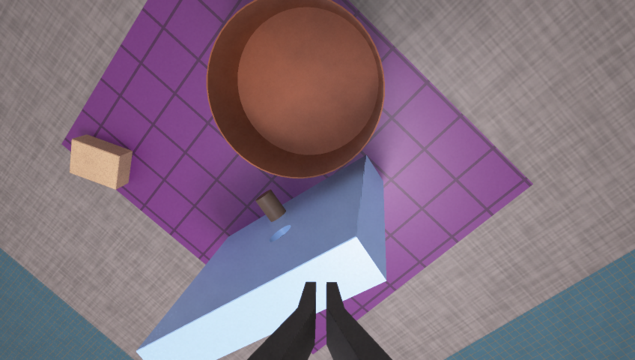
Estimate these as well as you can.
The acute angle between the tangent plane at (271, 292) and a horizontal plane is 0°.
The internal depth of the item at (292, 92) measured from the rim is 5.7 cm.
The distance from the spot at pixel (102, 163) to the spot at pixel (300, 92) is 21.8 cm.
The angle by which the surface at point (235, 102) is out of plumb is 8°.
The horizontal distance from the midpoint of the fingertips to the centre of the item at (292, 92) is 8.7 cm.
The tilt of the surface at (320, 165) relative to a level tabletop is 87°.
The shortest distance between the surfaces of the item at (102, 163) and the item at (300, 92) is 13.2 cm.
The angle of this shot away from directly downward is 21°.
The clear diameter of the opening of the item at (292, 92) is 13.9 cm.
